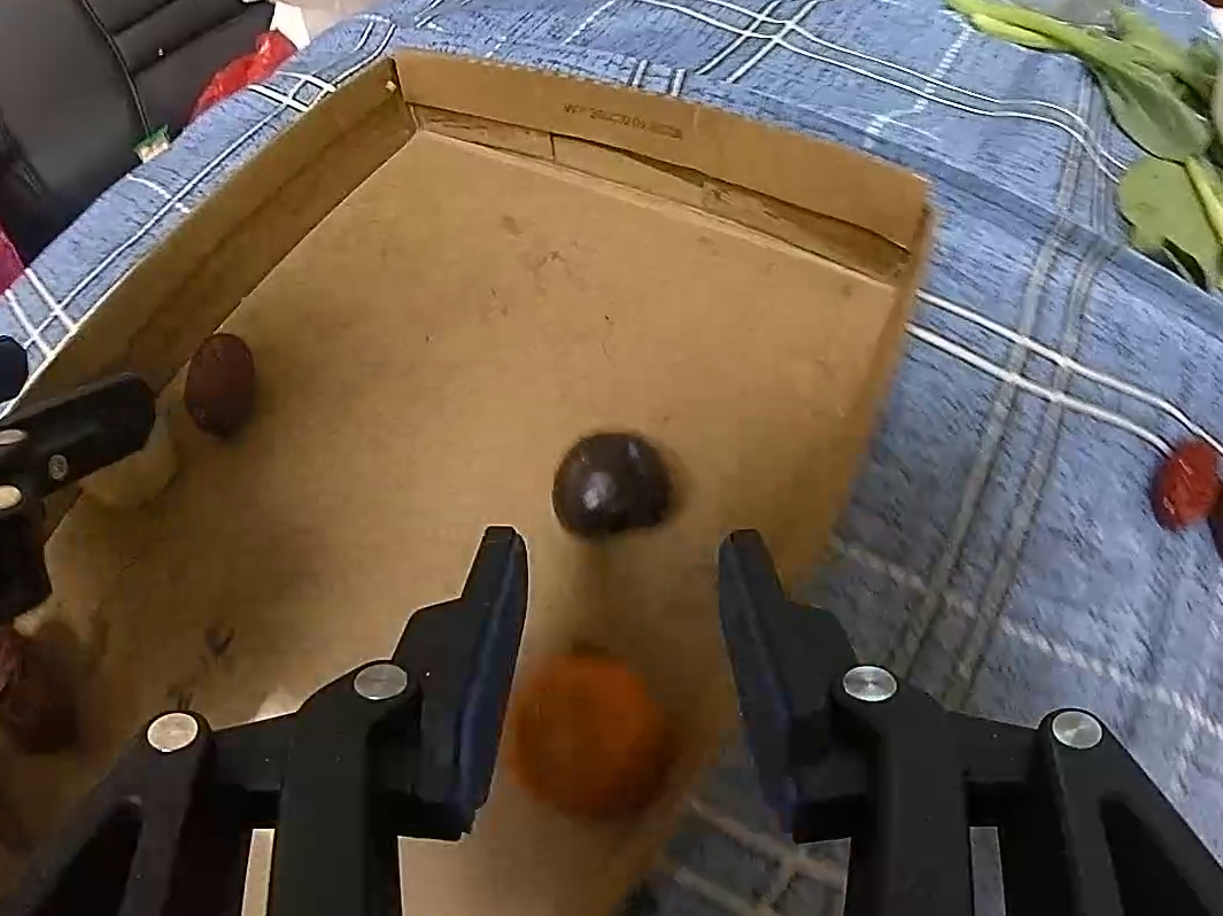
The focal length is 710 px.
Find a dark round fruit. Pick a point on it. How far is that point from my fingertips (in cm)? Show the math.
Where the fingertips would meet: pixel (622, 557), depth ~ 12.9 cm
Dark round fruit: pixel (611, 486), depth ~ 15.2 cm
Ahead = object depth - fingertip depth = 15.2 - 12.9 = 2.3 cm
Right of the fingertips ~ -0.2 cm
Down from the fingertips ~ -1.0 cm
Straight-line distance = sqrt(ahead**2 + right**2 + down**2) = sqrt(2.3**2 + (-0.2)**2 + (-1.0)**2) = 2.5 cm
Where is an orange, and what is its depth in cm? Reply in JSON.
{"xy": [591, 739], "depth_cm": 11.4}
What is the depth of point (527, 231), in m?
0.227
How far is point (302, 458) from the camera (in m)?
0.182
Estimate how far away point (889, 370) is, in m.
0.145
